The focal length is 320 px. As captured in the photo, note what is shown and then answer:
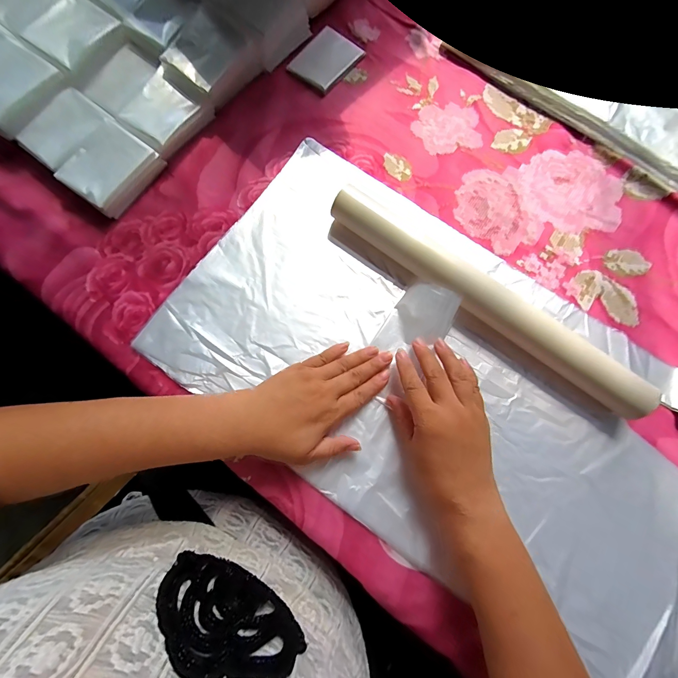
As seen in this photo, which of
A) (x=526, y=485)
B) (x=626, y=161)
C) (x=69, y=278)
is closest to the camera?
(x=526, y=485)

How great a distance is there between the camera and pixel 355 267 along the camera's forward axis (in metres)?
0.348

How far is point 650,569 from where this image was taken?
287 millimetres

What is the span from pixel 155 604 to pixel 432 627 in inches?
8.95

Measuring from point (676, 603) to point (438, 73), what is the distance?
60.6 centimetres

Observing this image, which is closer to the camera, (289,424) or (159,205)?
(289,424)

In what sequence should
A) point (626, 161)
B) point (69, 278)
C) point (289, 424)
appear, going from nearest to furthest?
1. point (289, 424)
2. point (69, 278)
3. point (626, 161)

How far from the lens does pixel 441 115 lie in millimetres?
391

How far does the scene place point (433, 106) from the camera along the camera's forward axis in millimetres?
394

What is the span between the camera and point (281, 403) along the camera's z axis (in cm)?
27.4

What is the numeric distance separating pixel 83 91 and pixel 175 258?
0.687 ft

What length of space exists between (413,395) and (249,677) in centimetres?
20.7

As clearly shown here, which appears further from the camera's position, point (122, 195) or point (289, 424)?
point (122, 195)

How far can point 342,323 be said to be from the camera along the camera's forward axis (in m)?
0.334

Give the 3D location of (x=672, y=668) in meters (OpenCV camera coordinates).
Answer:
(0.280, 0.277, 0.268)

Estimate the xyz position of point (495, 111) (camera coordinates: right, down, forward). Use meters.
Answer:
(0.195, -0.283, 0.397)

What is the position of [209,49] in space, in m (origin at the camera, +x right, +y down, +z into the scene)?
(-0.138, -0.308, 0.339)

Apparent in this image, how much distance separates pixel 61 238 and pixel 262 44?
0.311m

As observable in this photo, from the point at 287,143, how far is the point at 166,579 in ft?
1.385

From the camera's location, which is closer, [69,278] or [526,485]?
[526,485]

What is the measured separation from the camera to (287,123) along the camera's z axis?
0.378 meters

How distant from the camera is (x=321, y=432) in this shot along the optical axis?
282 mm

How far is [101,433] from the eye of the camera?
0.229m
